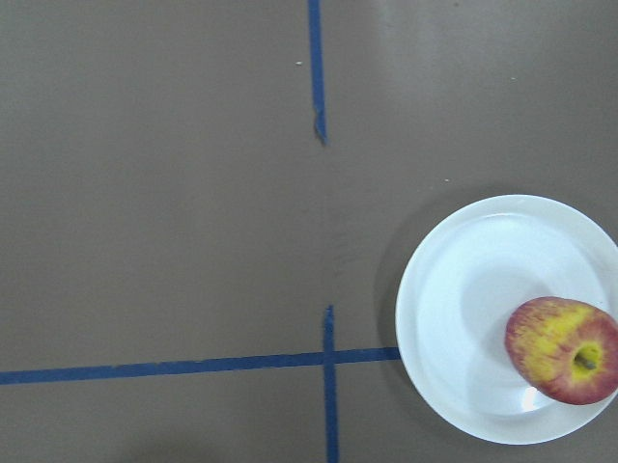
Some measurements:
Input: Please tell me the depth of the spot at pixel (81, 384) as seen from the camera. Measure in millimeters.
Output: It's roughly 347mm from the lens.
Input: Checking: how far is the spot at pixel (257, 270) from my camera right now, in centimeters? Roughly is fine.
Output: Depth: 36cm.
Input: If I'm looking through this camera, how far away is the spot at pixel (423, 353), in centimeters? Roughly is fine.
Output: Estimated at 35cm.
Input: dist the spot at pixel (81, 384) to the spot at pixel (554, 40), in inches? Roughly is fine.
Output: About 19in.
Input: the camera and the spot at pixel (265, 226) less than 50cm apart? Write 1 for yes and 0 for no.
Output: 1
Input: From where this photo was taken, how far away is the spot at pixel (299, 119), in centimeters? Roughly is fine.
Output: About 37cm.
